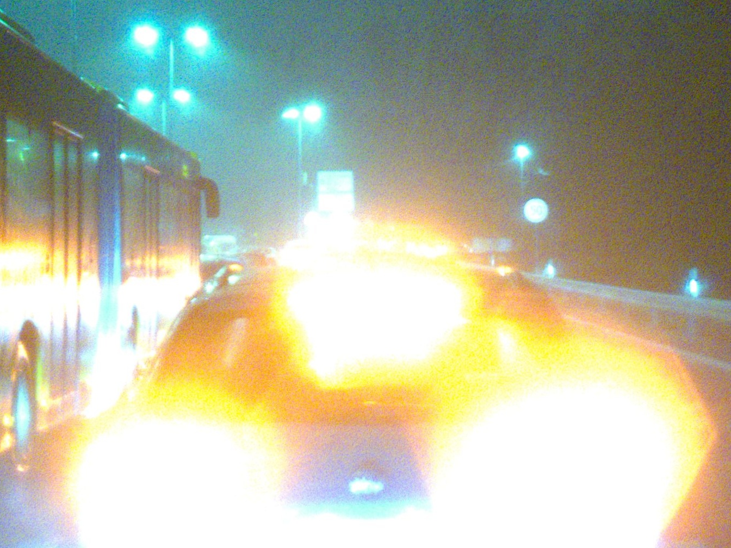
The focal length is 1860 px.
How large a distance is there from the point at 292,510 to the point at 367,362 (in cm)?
46

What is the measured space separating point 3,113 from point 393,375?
18.0 feet

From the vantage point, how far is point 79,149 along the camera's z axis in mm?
13335

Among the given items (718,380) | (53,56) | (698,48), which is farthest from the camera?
(698,48)

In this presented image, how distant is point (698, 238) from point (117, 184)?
43018 mm

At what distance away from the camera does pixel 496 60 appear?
5.23m

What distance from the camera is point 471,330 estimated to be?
17.9ft

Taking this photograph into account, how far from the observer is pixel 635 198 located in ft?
240

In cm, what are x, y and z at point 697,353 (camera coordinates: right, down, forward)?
(515, 122, 2886)

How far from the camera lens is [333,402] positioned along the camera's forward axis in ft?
16.7

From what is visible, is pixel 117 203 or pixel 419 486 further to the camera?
pixel 117 203

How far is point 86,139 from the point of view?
13449 millimetres

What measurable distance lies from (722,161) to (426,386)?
5525 cm

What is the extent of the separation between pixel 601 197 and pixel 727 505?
50608 mm

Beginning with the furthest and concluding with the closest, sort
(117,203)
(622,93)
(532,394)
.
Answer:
(622,93)
(117,203)
(532,394)

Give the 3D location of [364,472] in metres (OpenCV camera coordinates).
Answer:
(0.00, 0.54, 5.13)

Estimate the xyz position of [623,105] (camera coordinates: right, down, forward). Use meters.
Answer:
(10.49, -6.80, 75.64)

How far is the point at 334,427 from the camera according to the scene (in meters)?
5.10

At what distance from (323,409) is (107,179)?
10.2 meters

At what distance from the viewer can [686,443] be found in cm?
1485

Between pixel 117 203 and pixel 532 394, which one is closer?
pixel 532 394

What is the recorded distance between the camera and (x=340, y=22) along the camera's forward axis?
204 inches

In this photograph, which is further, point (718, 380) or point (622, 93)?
point (622, 93)
